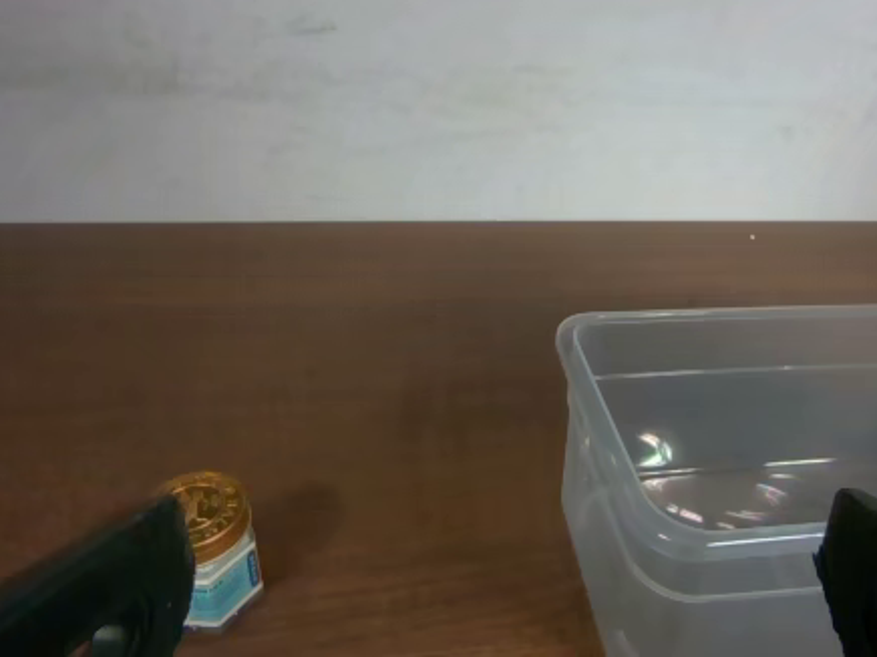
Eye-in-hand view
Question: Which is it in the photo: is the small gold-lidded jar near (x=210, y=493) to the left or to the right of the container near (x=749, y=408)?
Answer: Left

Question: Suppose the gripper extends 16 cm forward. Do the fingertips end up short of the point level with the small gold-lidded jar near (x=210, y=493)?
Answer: No

